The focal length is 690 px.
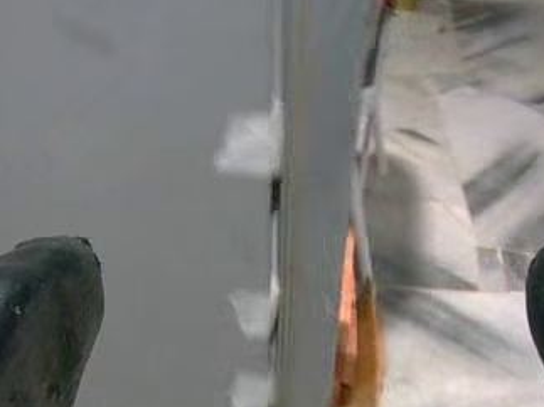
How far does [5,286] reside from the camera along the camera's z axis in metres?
0.075

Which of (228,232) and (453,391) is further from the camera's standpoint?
(453,391)

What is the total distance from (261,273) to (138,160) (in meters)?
0.099

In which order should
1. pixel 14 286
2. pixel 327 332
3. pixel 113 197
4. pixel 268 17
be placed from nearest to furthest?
pixel 14 286 → pixel 268 17 → pixel 113 197 → pixel 327 332

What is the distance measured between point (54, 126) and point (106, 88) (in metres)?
0.035

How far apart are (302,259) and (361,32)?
13.5 cm

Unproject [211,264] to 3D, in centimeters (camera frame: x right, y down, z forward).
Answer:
(-3.4, 3.5, 38.8)

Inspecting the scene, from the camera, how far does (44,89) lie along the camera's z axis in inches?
12.58

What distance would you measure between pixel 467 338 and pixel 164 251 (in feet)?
2.802

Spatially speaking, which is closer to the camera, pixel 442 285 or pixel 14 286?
pixel 14 286

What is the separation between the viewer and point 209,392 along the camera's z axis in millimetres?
457

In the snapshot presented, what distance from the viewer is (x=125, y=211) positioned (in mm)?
364

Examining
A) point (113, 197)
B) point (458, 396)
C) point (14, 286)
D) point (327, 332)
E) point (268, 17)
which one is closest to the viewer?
point (14, 286)

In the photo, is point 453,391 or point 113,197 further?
point 453,391

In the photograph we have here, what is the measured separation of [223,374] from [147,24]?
239mm

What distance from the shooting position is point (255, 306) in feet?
1.343

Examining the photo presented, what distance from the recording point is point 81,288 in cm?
9.3

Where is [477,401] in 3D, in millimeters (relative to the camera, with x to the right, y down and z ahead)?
(309, 299, 1021)

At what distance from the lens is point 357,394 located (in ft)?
3.201

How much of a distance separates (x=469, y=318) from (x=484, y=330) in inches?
1.28

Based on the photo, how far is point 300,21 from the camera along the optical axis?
29.9 centimetres

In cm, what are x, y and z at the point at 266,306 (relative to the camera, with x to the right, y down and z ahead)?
(-0.3, 6.2, 40.9)

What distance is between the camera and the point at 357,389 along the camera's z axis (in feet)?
3.214
